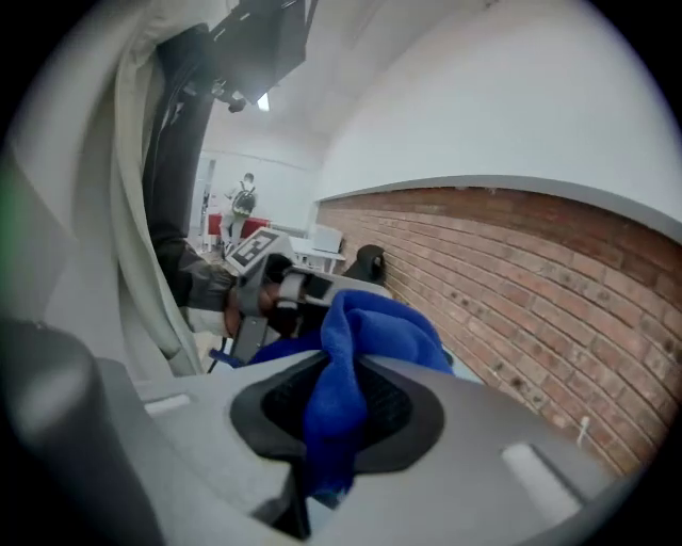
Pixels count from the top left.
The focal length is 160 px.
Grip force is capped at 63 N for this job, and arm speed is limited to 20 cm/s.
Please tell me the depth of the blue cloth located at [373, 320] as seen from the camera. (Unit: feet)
0.4 ft
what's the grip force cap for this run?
63 N
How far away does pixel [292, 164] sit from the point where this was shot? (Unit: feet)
9.9 ft
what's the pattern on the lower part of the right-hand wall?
Rows of reddish-brown bricks
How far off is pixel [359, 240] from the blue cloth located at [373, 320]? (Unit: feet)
4.7 ft
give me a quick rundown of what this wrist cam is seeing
The gripper is in the foreground with a bunched blue cloth at its jaws, and another device with a black and white marker is just beyond it. A wall that's white above and brick below runs along the right, with pale fabric on the left. In the background there's a white table and a person wearing a backpack.
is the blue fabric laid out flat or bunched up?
It's bunched up, with part of it hanging down between the gripper jaws.
